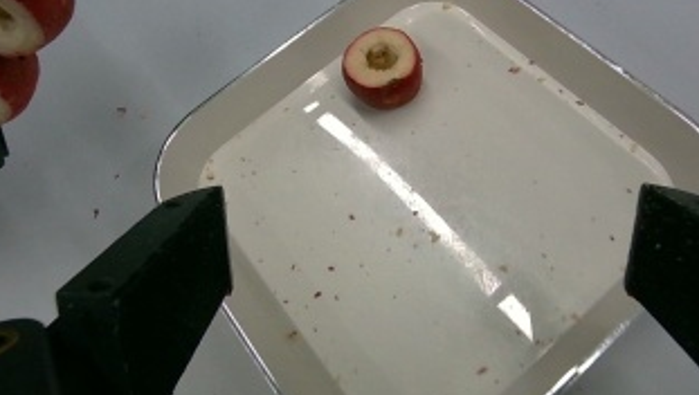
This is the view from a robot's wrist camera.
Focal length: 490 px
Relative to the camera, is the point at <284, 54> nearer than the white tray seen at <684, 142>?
no
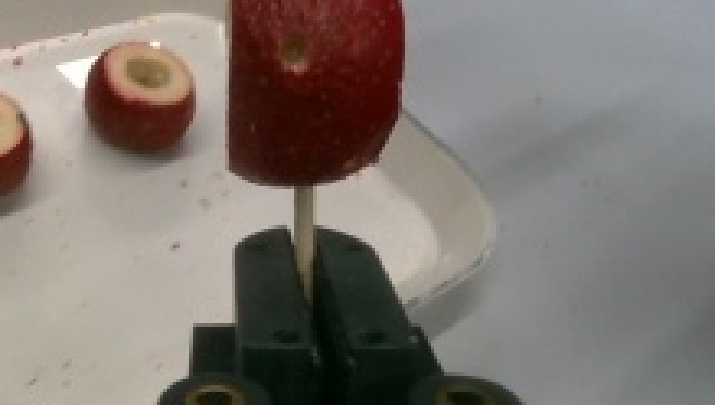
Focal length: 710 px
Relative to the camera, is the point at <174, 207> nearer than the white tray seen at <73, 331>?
no
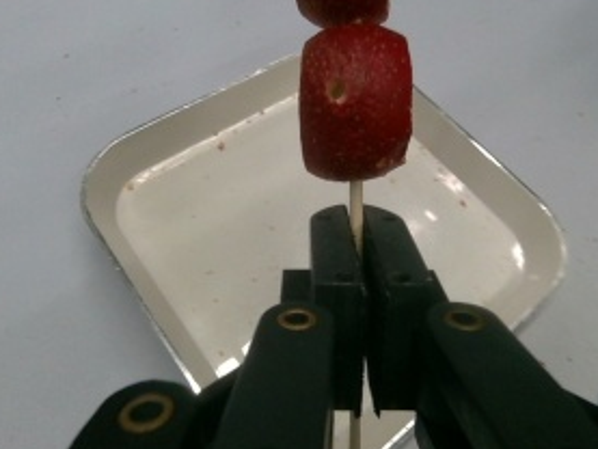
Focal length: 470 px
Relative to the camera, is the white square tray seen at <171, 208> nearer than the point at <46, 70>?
yes
